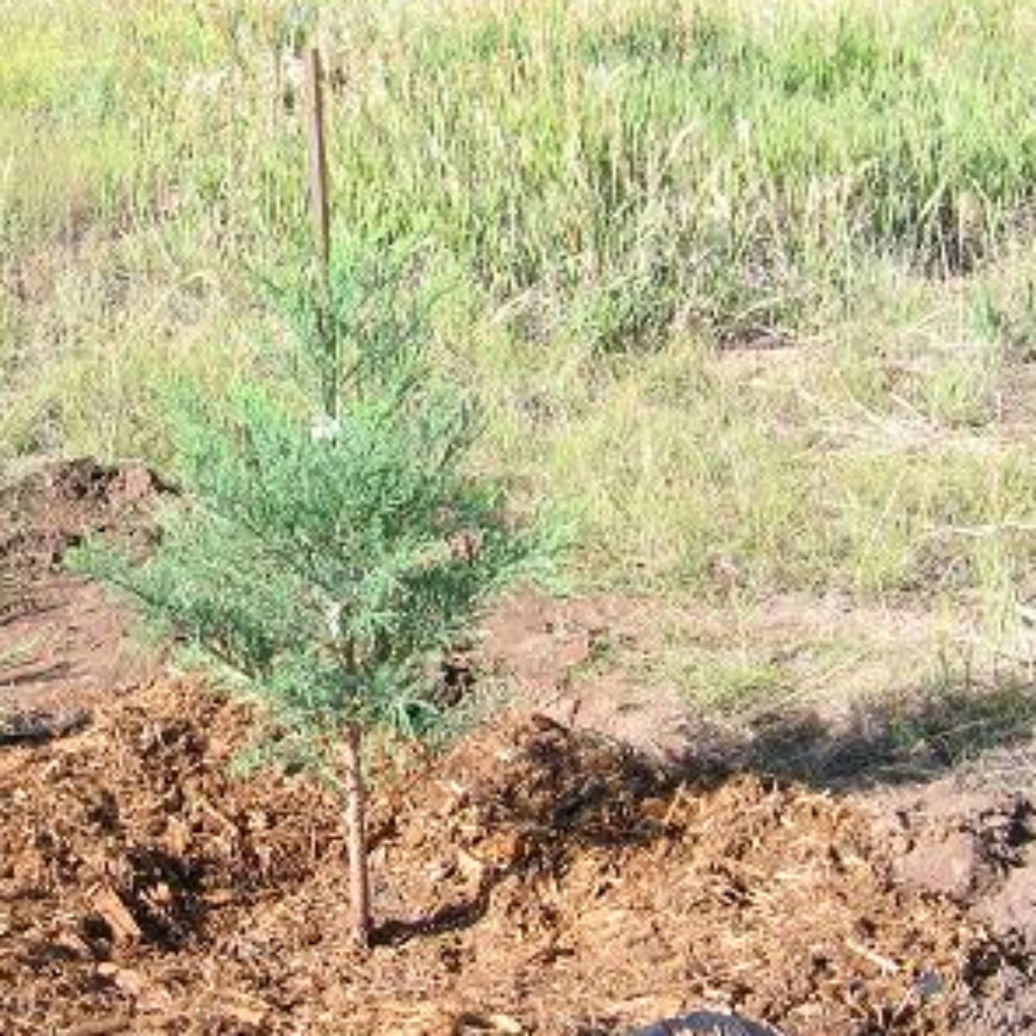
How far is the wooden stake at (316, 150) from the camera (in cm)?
354.1
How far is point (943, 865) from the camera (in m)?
3.33
